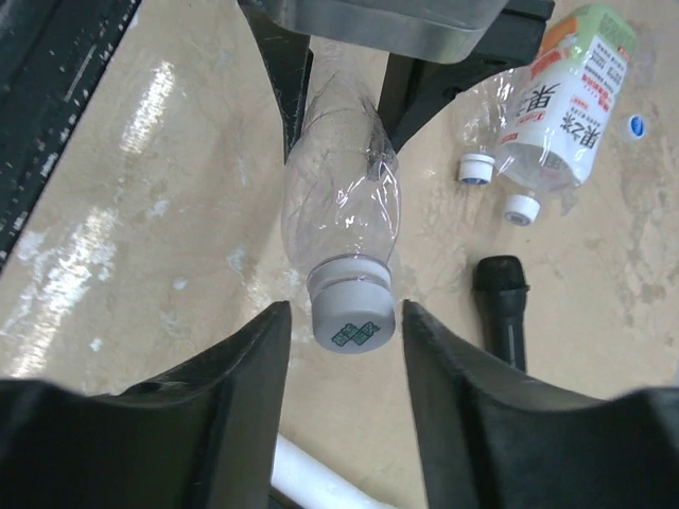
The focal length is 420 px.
If the white cap at <350, 288> and the white tube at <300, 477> were lined up directly in front of the lens without changing how far each is from it, which would be at least partly hidden, the white cap at <350, 288> or the white tube?

the white tube

If a flash went off at the camera, which object would its light reach first, the white tube or the bottle at <341, 217>?

the bottle

